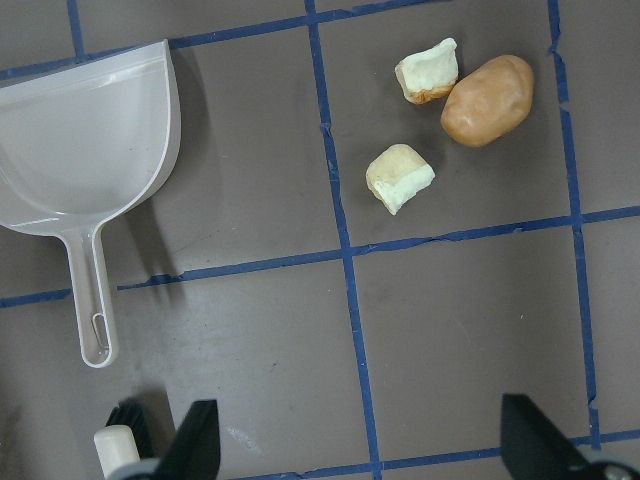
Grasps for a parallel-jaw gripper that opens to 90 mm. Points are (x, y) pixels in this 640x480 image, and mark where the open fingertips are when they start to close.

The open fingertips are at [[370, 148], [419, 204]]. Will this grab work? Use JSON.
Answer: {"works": true}

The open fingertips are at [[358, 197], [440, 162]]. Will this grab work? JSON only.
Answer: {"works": true}

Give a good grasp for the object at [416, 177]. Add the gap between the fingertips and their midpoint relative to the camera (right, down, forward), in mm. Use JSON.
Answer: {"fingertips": [[366, 202], [424, 150]], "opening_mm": 77, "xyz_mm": [73, -63, 463]}

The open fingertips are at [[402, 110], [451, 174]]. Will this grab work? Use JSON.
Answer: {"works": false, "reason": "misses"}

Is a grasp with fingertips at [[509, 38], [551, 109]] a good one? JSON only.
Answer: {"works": false, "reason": "slips"}

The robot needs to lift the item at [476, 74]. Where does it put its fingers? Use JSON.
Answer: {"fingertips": [[462, 66], [512, 141]]}

